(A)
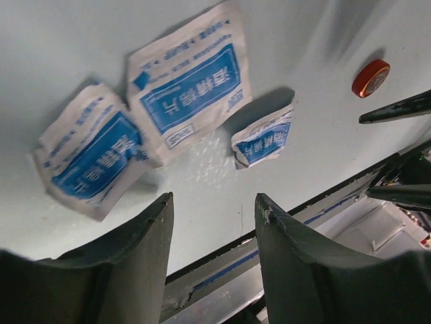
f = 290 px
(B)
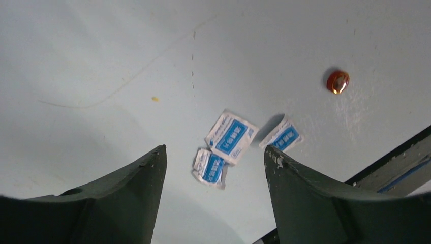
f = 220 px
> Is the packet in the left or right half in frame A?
Left
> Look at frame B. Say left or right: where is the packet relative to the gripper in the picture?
Right
